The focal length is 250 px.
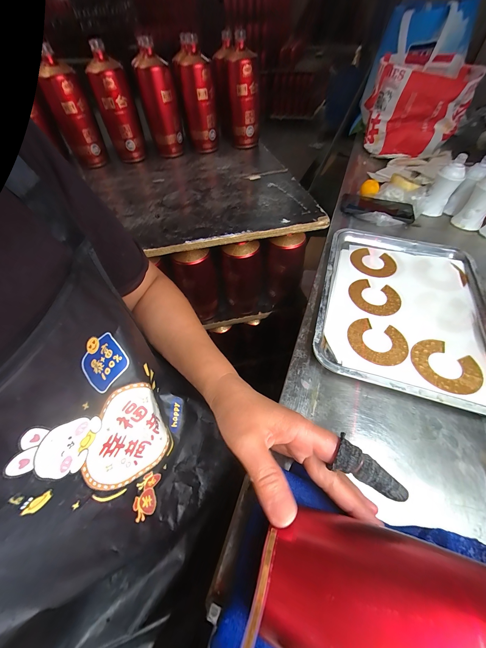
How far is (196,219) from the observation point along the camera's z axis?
0.452 m

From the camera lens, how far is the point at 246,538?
8.64 inches

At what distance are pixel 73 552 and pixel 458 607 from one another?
23.5 centimetres

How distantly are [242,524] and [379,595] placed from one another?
0.389 ft

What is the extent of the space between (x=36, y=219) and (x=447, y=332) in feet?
1.645

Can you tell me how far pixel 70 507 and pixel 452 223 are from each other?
32.43 inches

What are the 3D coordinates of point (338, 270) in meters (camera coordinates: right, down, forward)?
(0.184, -0.103, 0.478)

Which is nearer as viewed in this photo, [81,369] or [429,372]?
[81,369]

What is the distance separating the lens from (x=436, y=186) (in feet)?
1.900

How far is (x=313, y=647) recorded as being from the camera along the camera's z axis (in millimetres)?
139

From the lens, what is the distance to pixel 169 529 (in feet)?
0.734

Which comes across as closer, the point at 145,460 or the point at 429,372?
the point at 145,460

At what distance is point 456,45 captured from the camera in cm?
79.5

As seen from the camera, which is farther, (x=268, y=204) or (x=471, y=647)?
(x=268, y=204)

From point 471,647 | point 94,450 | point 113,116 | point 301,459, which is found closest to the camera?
point 471,647

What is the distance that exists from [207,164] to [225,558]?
742mm

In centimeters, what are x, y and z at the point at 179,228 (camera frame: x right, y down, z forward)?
(-10.9, -16.5, 43.0)

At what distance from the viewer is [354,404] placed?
315mm

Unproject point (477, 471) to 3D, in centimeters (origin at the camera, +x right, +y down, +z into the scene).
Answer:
(25.7, 16.2, 27.1)

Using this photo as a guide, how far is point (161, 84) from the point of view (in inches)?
23.11

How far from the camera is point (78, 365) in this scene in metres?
0.167

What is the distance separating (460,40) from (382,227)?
30.70 inches

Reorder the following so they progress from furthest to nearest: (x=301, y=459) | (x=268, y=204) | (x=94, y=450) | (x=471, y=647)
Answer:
(x=268, y=204) → (x=301, y=459) → (x=94, y=450) → (x=471, y=647)
